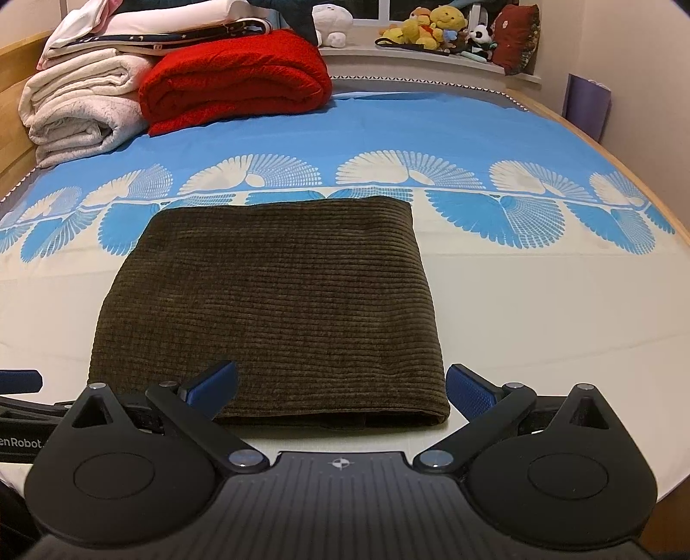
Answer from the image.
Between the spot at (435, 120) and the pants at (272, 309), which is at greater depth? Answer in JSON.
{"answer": "spot at (435, 120)"}
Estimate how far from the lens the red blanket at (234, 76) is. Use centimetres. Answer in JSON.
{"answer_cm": 69.7}
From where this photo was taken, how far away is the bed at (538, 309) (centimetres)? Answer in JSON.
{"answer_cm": 34.4}
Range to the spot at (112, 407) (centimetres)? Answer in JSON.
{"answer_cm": 6.7}
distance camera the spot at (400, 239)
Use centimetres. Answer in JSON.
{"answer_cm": 34.7}
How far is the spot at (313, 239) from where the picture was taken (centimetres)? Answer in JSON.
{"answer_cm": 33.4}
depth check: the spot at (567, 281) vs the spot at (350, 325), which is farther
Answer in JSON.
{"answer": "spot at (567, 281)"}
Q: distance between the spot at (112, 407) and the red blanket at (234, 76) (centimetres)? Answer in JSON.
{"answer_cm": 90.6}
